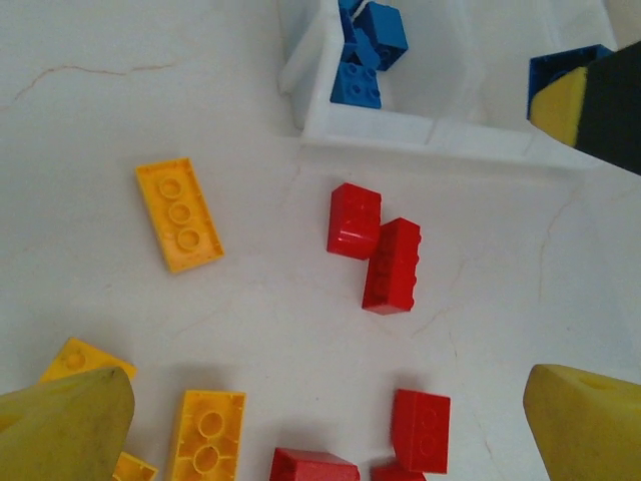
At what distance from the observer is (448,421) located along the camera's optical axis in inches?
10.41

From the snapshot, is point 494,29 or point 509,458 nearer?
point 509,458

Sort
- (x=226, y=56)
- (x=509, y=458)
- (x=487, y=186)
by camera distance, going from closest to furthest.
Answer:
(x=226, y=56) < (x=509, y=458) < (x=487, y=186)

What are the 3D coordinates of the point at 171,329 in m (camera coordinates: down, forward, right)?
(0.050, 0.220, -0.084)

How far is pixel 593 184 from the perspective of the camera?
47.5 cm

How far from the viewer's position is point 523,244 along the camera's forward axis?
0.384 metres

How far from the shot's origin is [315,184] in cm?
28.8

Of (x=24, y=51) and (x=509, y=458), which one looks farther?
(x=509, y=458)

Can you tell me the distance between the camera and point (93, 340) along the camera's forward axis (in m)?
0.201

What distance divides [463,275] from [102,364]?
10.79 inches

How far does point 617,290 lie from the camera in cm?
44.5

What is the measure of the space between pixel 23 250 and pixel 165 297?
0.238ft

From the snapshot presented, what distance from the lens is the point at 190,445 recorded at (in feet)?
0.637

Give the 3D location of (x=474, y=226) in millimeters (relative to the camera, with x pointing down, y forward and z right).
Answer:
(-12, 356, 139)

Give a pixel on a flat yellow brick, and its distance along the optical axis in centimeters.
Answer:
(180,213), 23.0 centimeters

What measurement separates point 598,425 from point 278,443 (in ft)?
0.658

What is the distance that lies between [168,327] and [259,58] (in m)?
0.201

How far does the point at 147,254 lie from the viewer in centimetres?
22.3
